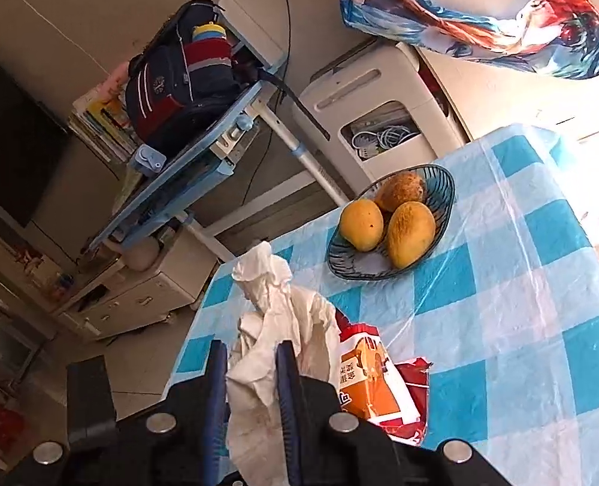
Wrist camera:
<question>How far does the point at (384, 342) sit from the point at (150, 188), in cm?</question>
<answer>around 72.6cm</answer>
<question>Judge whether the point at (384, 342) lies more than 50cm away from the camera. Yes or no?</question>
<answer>no</answer>
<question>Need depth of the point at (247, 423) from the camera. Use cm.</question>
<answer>around 12.0cm</answer>
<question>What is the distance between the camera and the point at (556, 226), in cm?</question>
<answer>around 22.9cm</answer>
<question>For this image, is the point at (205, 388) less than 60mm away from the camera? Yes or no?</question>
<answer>no</answer>
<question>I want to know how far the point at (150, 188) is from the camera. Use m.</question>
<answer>around 0.830m</answer>
